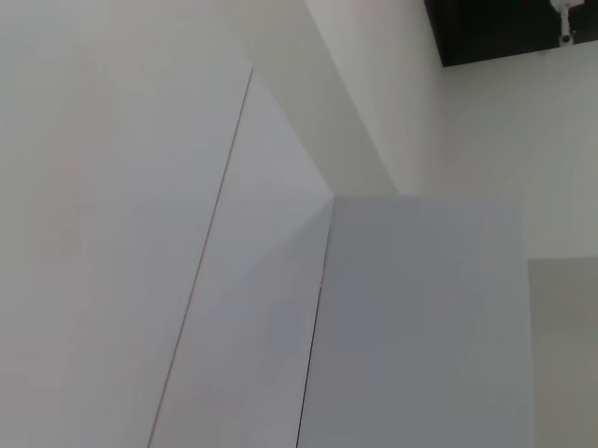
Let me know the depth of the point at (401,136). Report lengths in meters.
2.080m
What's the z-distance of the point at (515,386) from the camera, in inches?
37.3in
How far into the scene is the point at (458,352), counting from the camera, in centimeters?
101.3cm
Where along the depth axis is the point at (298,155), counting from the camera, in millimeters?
1163mm
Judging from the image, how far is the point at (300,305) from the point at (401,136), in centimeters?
116.8cm
